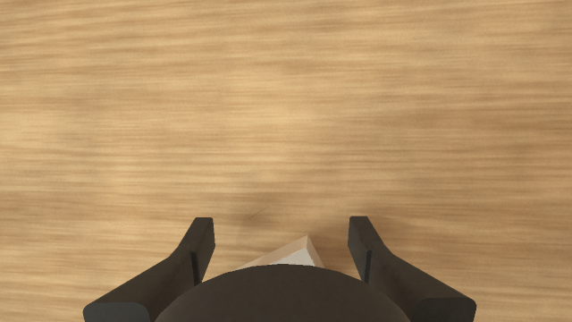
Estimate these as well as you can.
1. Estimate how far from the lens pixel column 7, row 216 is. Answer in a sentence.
Pixel column 7, row 216 has a depth from the camera of 16.7 cm.
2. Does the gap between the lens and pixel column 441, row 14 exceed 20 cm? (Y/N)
N
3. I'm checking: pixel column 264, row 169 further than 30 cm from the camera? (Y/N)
N
